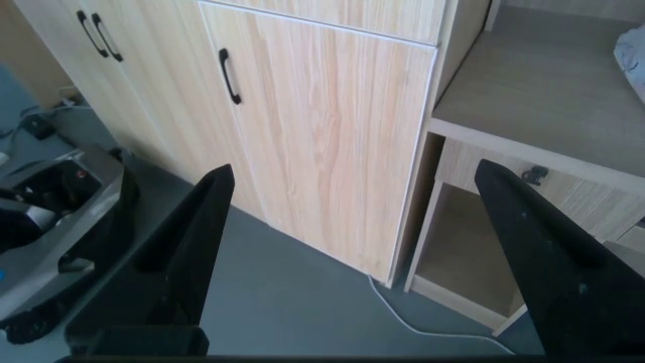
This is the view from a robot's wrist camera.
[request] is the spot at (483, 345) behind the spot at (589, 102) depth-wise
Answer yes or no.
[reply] Yes
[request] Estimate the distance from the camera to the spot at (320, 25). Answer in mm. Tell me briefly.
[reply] Approximately 489 millimetres.
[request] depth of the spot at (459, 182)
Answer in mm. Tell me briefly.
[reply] Estimated at 577 millimetres.
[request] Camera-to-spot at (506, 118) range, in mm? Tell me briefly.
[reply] Looks like 498 millimetres.
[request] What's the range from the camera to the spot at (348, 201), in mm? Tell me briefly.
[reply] Close to 754 millimetres.
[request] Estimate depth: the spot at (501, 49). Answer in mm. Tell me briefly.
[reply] Close to 613 millimetres.
